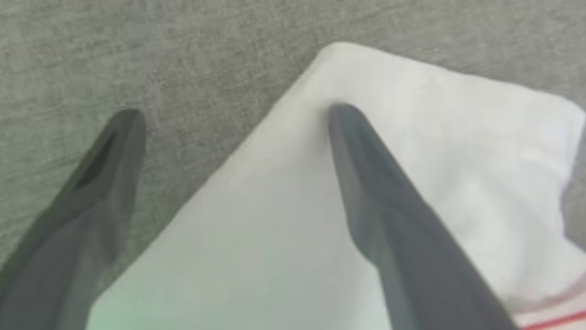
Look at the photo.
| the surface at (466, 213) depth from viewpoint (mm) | 135 |
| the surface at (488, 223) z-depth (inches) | 5.4 |
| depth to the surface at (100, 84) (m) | 0.110 |
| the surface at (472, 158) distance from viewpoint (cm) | 13.4 |
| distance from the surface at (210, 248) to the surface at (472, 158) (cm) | 7.5 |
